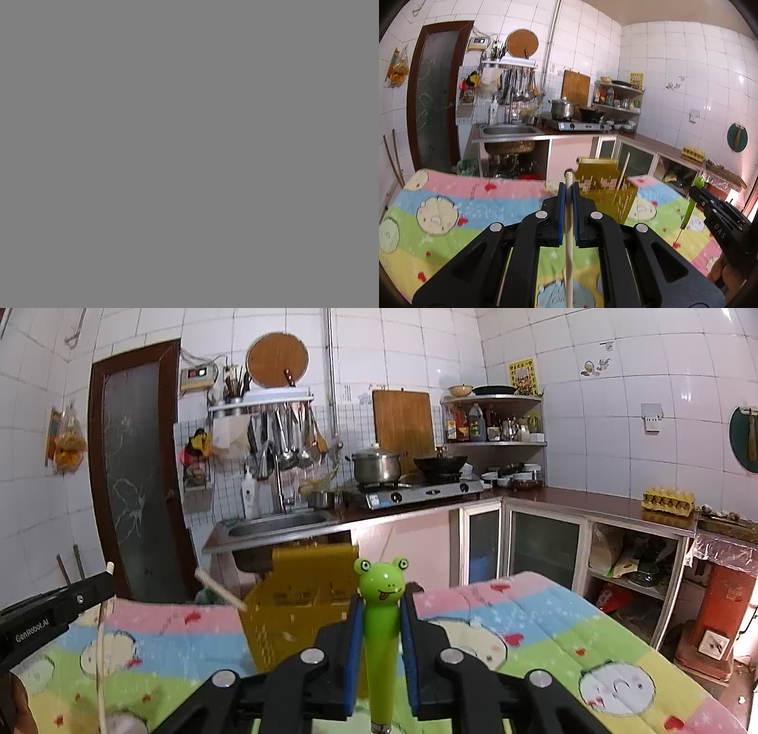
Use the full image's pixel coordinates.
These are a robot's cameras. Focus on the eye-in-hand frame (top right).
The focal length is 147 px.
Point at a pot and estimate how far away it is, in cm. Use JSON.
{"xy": [564, 111], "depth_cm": 137.7}
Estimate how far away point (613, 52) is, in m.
1.97
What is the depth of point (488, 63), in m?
1.05
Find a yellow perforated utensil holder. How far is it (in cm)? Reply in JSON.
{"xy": [604, 194], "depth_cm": 27.5}
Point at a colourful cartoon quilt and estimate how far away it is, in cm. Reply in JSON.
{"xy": [450, 212], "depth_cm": 25.8}
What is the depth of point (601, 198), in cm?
27.7
